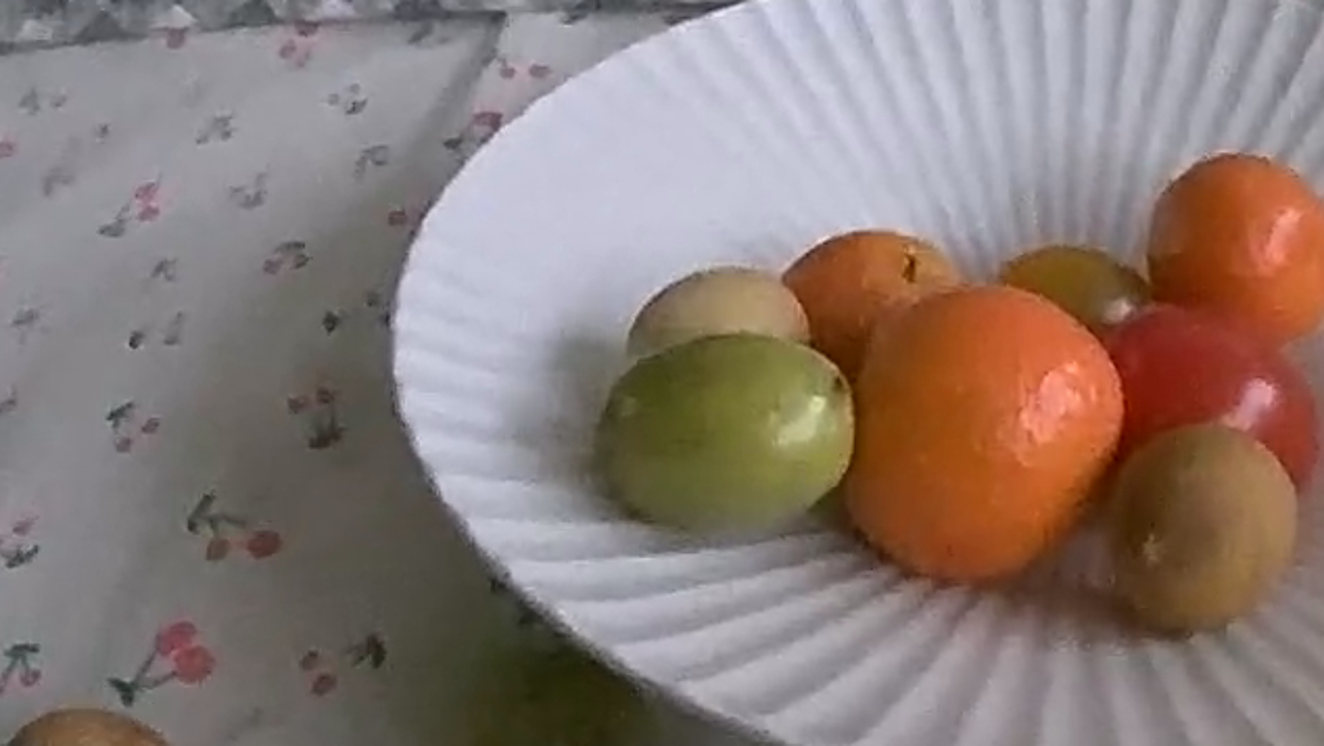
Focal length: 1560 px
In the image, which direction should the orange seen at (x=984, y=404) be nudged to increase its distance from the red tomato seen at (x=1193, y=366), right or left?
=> left
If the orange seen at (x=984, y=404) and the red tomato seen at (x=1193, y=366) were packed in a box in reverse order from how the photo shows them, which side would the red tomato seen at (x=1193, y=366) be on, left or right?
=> left
